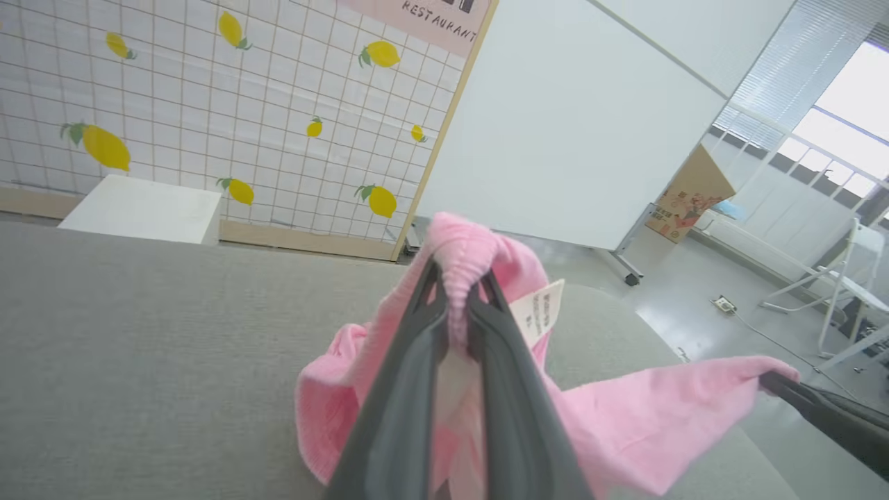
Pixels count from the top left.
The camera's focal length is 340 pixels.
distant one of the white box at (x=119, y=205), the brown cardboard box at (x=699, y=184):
the brown cardboard box
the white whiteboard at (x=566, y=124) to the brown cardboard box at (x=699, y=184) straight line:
175.8 centimetres
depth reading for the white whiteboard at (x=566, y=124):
110.1 centimetres
